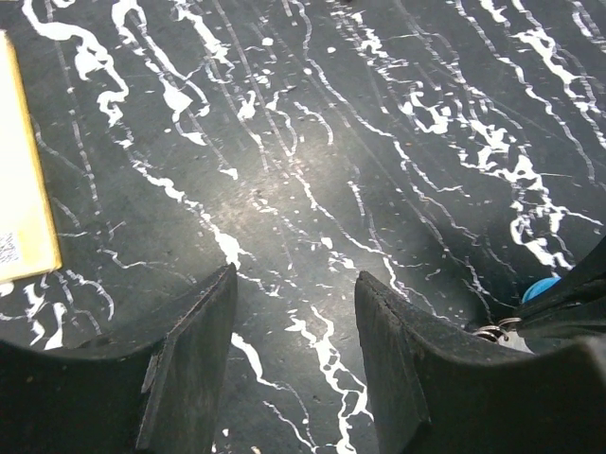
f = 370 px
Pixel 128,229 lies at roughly 239 millimeters from the camera.
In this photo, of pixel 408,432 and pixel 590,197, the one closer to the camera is pixel 408,432.
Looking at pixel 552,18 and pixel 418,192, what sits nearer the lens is pixel 418,192.
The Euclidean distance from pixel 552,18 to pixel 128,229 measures 395 millimeters.
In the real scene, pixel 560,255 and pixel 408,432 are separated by 301 millimeters, point to point.
